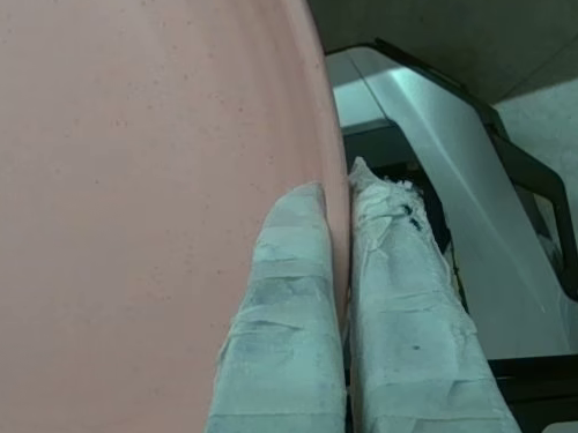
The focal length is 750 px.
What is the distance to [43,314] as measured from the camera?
0.192 metres

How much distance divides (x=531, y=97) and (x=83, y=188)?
98.4 centimetres

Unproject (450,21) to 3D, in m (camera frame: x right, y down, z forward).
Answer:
(0.232, -0.281, 1.077)

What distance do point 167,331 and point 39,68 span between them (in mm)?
69

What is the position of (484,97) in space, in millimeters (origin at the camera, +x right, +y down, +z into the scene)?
(285, -173, 1086)

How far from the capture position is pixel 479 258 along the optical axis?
2.795 feet

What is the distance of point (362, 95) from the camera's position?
87.2 cm

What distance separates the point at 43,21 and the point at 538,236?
79.2 centimetres

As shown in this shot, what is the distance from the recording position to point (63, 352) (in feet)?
0.631

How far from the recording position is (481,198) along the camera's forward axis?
2.820 ft

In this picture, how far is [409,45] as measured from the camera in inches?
43.43

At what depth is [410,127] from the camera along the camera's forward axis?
0.865m

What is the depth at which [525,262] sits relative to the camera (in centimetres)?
85.8

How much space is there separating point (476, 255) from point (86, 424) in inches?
28.07

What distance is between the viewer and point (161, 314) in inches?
7.05

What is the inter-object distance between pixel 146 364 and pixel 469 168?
730 mm

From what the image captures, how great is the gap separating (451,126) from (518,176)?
0.100m

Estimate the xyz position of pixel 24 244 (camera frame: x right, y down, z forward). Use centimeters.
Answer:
(-6.8, 0.7, 18.9)
